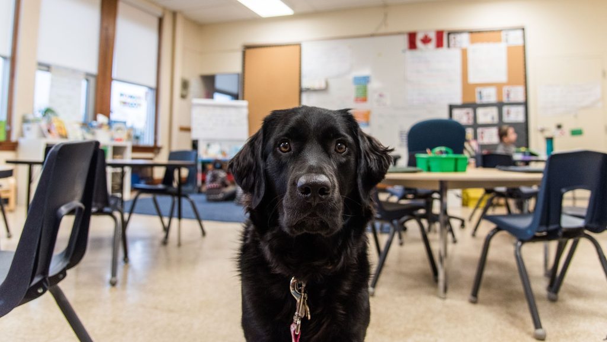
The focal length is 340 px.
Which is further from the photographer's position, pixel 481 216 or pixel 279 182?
pixel 481 216

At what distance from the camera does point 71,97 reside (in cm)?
520

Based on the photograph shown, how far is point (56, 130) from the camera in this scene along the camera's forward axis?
15.0ft

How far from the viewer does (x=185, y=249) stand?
2725mm

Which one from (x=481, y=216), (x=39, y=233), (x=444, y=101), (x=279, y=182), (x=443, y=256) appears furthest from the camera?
(x=444, y=101)

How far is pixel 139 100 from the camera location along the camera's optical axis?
21.1 feet

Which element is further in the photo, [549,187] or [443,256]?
[443,256]

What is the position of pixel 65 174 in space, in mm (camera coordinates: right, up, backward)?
(-638, -10, -908)

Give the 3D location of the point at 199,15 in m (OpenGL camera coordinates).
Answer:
(-2.08, 3.11, -6.76)

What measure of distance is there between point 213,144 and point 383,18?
3841mm

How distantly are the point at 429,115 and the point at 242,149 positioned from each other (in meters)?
5.22

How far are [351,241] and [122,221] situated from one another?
1.88 meters

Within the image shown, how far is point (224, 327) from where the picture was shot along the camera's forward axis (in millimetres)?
1490

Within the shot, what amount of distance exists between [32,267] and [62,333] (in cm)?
85

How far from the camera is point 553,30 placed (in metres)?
5.38

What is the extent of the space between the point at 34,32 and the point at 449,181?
222 inches

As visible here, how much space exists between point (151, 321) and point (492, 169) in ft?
7.44

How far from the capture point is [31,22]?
4602 mm

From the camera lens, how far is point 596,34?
5.28m

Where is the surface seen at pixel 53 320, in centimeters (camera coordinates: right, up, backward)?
(-111, -67, -151)

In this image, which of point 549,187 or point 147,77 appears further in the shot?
point 147,77

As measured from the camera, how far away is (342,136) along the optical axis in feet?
3.44

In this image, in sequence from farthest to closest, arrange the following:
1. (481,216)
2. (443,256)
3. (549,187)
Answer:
(481,216), (443,256), (549,187)
